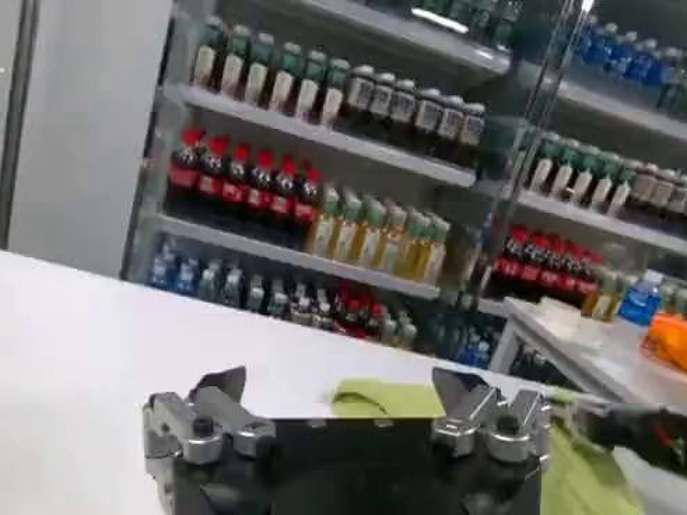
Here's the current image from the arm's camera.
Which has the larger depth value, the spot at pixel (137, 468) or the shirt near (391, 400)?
The shirt near (391, 400).

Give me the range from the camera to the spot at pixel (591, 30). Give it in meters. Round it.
1.42m.

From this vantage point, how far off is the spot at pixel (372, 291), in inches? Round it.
60in.

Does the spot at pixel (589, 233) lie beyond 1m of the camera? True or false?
True.

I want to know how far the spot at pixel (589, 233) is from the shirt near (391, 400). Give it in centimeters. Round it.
162cm.

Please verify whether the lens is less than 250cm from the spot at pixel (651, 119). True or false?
True.

